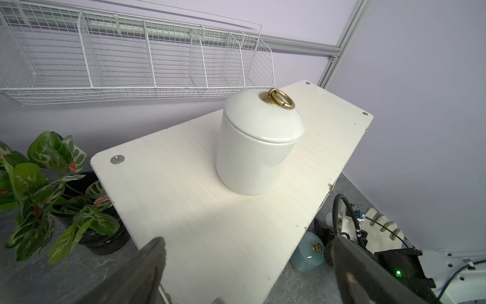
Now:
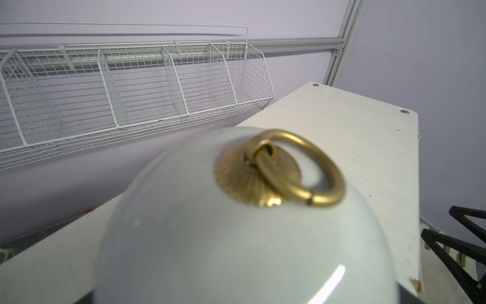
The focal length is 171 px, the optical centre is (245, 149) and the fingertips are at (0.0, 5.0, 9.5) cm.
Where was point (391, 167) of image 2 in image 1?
[340, 141]
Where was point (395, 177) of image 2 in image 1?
[340, 146]
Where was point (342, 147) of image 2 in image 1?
[314, 126]
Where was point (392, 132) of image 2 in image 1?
[350, 123]
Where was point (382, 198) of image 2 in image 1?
[328, 154]
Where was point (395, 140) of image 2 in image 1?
[349, 128]
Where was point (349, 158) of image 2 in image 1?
[316, 132]
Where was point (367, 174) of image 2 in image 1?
[324, 142]
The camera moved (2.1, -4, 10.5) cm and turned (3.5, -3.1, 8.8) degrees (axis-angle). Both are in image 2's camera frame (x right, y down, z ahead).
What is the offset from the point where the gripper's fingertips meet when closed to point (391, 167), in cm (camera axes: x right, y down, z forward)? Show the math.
In image 1: (340, 141)
Lens distortion: small
With the camera's turn undone = (340, 141) rotated by (-3.5, 3.1, -8.8) degrees = (350, 136)
Parallax in x = 350 - 391 = -41 px
Pixels from centre = 350 - 245 = 105 px
Depth = (focal length * move right - pixels from centre * move ahead) / parallax = (171 * 2.1 - 105 * 10.5) / (-41) = (359.1 - 1102.5) / (-41) = -743.4 / (-41) = 18.1 cm
Right of the camera = (x - centre x) * depth / focal length = (391 - 245) * 18.1 / 171 = 15.5 cm
Down from the camera = (y - centre y) * depth / focal length = (167 - 149) * 18.1 / 171 = 1.9 cm
Offset = (right, down, depth) - fingertips = (15.5, 1.9, 18.1) - (0.0, 5.0, 9.5) = (15.5, -3.1, 8.6) cm
Would the fingertips close on that exact spot? no
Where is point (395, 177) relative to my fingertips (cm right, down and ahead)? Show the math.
In image 1: (340, 146)
Lens distortion: small
With the camera's turn undone = (340, 146) rotated by (-3.5, 3.1, -8.8) degrees = (351, 141)
Parallax in x = 351 - 395 = -44 px
Pixels from centre = 351 - 245 = 106 px
Depth = (focal length * move right - pixels from centre * move ahead) / parallax = (171 * 2.1 - 106 * 10.5) / (-44) = (359.1 - 1113) / (-44) = -753.9 / (-44) = 17.1 cm
Right of the camera ~ 15.1 cm
Down from the camera ~ 2.6 cm
Offset = (right, down, depth) - fingertips = (15.1, 2.6, 17.1) - (0.0, 5.0, 9.5) = (15.1, -2.4, 7.6) cm
Would the fingertips close on that exact spot? no
